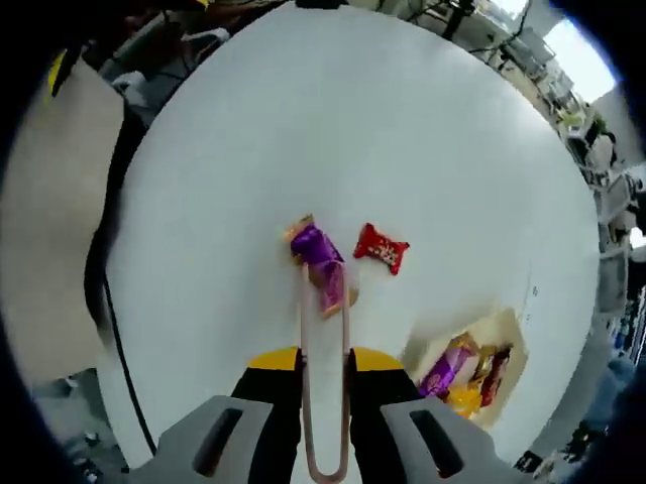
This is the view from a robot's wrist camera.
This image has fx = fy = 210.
Q: In three-dimensional space, how far apart are the spot at pixel (383, 109) and the spot at pixel (255, 221)? I need it in millimeters. Format: JSON
A: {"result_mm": 182}
Q: Give me the depth of the spot at pixel (383, 109). I need it in millimeters. Format: JSON
A: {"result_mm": 195}
Q: Can you measure the spot at pixel (208, 230) to the spot at pixel (309, 121)? I need it in millimeters. Format: JSON
A: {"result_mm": 145}
